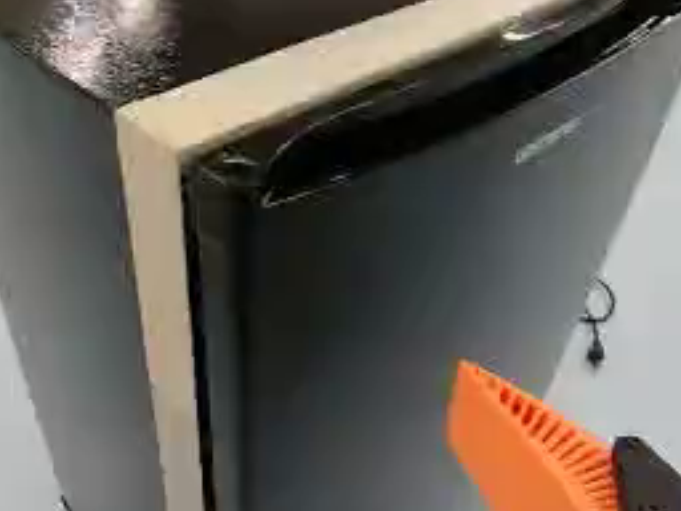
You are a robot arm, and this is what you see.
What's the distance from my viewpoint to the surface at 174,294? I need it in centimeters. 30.7 centimeters
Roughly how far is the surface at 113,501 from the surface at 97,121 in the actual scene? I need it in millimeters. 482 millimeters
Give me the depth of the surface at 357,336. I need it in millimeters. 361 millimeters
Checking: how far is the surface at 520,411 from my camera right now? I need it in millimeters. 168 millimeters
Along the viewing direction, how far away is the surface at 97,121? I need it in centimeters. 28.9 centimeters
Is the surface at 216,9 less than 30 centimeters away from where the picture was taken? no
